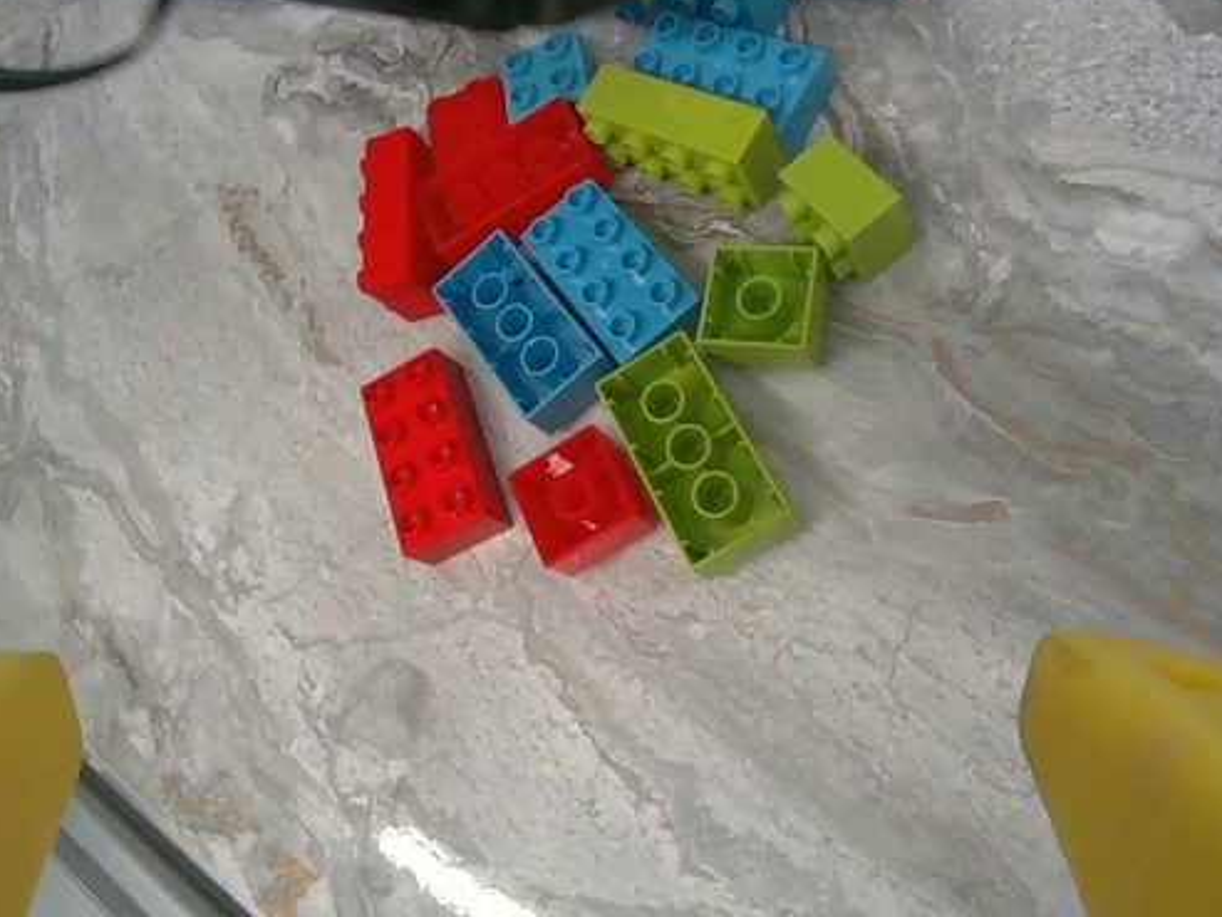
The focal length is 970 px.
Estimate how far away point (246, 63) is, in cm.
46.4
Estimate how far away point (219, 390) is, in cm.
39.1
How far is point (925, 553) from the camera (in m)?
0.258
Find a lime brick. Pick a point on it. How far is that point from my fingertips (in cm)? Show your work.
Where the fingertips would meet: pixel (549, 689), depth ≈ 9.3 cm
Lime brick: pixel (710, 142), depth ≈ 29.7 cm
Forward = object depth - fingertip depth = 29.7 - 9.3 = 20.4 cm
Right of the fingertips ≈ 5.1 cm
Down from the fingertips ≈ -9.1 cm
Distance = √(forward² + right² + down²) = √(20.4² + 5.1² + (-9.1)²) = 22.9 cm
